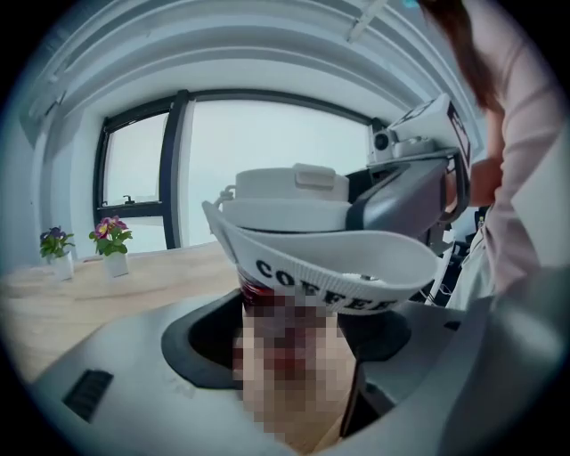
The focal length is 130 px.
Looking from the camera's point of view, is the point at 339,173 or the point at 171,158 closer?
the point at 171,158

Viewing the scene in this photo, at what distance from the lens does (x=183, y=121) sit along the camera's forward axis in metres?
0.68

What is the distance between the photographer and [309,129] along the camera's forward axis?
36.25 inches

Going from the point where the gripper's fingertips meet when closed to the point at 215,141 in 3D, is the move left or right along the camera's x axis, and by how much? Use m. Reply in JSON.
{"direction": "left", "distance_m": 0.523}

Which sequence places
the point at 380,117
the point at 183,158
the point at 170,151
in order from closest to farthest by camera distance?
1. the point at 170,151
2. the point at 183,158
3. the point at 380,117

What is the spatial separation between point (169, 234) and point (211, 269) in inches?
29.06

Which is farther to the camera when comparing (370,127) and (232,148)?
(370,127)

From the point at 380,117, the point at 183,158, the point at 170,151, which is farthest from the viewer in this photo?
the point at 380,117

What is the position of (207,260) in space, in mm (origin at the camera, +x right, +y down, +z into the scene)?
(-240, 104, 368)

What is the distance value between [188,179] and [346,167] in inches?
49.37

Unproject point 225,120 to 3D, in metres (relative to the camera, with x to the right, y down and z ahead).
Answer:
(-0.449, -0.777, 0.786)

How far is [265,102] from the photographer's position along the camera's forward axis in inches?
32.02

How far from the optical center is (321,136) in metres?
0.95

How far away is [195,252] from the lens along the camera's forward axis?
418mm

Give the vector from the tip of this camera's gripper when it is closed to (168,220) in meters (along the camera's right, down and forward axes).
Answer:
(-0.803, -0.093, 0.623)

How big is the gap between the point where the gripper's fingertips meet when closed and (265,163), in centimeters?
95.7

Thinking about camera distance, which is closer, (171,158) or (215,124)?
(171,158)

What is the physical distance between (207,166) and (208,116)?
40.9 cm

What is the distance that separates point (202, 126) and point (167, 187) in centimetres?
51.5

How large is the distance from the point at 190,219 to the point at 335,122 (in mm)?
1408

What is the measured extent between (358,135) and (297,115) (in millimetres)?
594

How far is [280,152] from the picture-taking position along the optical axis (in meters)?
0.91

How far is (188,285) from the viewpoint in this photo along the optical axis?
0.24 meters

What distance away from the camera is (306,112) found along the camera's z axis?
889 mm

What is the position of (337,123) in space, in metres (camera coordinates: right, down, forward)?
(0.431, -0.889, 0.953)

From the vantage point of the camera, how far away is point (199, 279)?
269 millimetres
